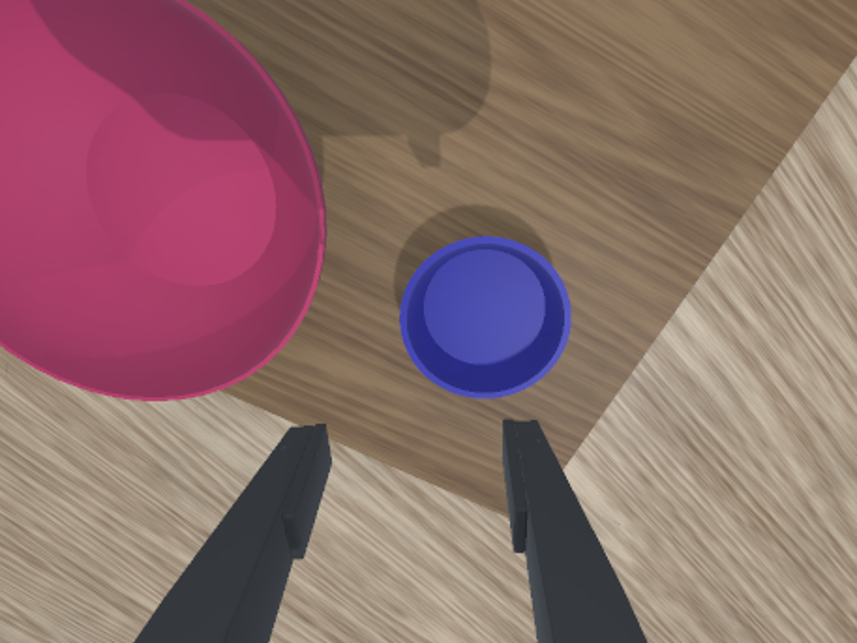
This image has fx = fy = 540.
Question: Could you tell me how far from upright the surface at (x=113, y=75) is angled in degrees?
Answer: roughly 46°

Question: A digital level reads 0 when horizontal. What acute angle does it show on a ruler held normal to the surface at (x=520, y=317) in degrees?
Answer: roughly 90°

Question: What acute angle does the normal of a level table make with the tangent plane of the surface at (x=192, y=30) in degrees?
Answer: roughly 29°

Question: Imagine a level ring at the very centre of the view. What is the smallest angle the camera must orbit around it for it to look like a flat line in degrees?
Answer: roughly 70°

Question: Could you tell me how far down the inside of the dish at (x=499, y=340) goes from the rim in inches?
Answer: roughly 0.7in

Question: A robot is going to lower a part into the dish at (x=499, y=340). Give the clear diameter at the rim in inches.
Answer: roughly 2.5in

